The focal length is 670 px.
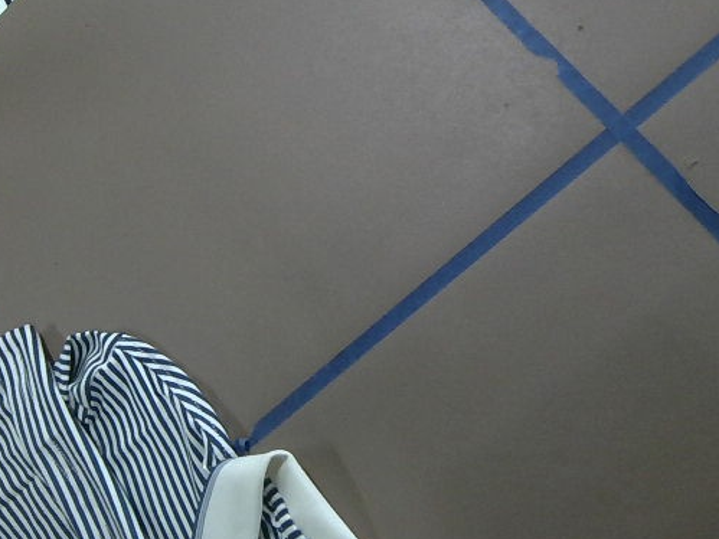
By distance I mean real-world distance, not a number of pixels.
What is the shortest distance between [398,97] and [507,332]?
0.496 feet

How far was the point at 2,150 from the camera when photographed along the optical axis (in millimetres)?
511

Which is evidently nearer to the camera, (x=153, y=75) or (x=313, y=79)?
(x=313, y=79)

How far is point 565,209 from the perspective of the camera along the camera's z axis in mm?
335

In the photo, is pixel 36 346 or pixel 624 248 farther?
pixel 36 346

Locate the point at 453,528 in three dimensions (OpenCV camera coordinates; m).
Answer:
(0.046, 0.128, 0.326)

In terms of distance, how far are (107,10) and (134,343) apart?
0.815 ft

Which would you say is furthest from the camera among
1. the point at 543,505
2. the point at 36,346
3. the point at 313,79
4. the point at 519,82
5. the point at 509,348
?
the point at 36,346

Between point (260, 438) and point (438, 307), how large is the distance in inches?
5.03

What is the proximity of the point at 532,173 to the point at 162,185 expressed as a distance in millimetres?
240

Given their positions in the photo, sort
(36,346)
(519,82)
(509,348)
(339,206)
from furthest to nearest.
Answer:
1. (36,346)
2. (339,206)
3. (519,82)
4. (509,348)

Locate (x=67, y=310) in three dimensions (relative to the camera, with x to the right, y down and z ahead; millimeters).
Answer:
(-195, 28, 457)

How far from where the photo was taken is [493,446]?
1.070ft

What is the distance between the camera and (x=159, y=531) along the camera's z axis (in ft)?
1.30

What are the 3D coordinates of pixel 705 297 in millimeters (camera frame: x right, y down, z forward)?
(161, 13, 301)

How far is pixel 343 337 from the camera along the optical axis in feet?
1.22

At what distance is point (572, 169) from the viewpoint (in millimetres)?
338

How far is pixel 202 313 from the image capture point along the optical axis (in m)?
0.41

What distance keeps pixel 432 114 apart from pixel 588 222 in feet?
0.35

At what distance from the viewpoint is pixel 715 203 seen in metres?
0.31

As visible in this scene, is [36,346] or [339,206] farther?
[36,346]

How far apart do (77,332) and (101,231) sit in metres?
0.07

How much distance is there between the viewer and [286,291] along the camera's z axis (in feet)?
1.28
